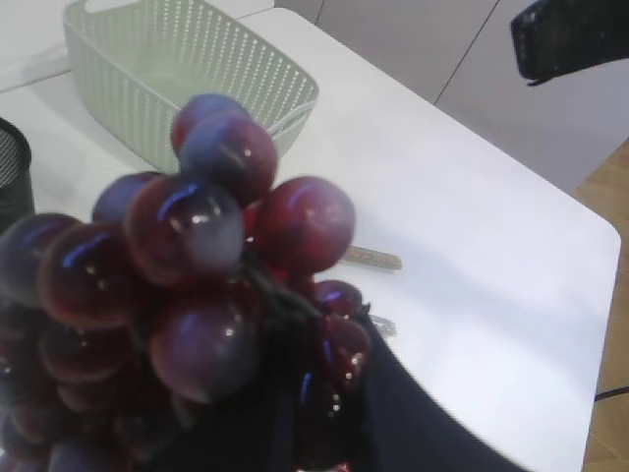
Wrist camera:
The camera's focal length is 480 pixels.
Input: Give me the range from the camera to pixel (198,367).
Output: Roughly 82 mm
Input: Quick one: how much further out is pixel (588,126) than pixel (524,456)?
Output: Roughly 672 mm
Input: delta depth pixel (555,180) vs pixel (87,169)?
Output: Roughly 740 mm
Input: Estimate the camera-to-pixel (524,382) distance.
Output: Roughly 433 mm
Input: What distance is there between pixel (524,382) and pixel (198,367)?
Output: Roughly 424 mm
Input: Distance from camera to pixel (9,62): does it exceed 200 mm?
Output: Yes
